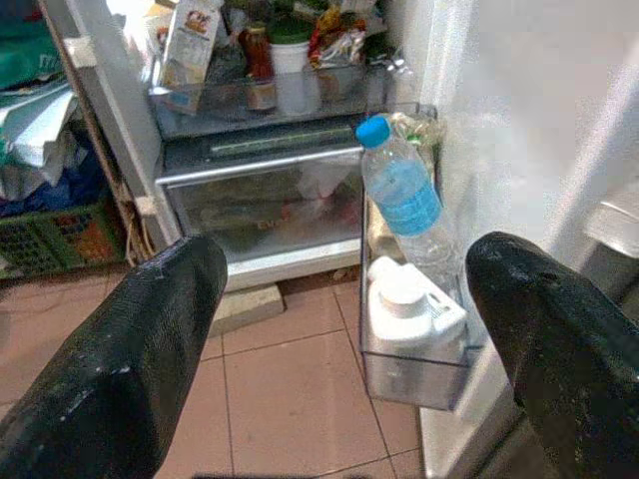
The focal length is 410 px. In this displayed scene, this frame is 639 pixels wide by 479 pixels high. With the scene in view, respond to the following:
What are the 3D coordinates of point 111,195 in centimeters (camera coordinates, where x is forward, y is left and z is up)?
(95.1, 48.9, 9.8)

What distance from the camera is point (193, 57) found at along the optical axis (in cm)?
73.0

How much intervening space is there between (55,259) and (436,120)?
0.920 meters

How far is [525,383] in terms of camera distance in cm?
7.7

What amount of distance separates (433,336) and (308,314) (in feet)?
2.115

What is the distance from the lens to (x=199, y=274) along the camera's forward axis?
0.085 meters

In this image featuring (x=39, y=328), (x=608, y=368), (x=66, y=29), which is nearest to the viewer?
(x=608, y=368)

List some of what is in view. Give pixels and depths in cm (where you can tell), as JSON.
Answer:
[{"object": "white jug", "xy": [414, 310], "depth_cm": 35.6}, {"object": "blue-capped water bottle", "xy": [399, 195]}, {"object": "door bin", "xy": [414, 370], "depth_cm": 39.0}]

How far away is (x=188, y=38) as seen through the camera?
710 mm

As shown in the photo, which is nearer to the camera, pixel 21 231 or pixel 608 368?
pixel 608 368

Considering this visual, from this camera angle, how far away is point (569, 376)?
6.5 cm

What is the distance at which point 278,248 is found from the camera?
948 millimetres

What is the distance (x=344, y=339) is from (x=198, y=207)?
1.437 ft

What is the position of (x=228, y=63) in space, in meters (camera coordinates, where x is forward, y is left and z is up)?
(0.752, 0.172, 0.320)

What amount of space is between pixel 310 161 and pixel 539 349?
73.9 cm

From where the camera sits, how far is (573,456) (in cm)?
6.5

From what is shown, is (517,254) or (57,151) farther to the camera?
(57,151)

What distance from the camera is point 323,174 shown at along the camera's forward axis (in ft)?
2.705
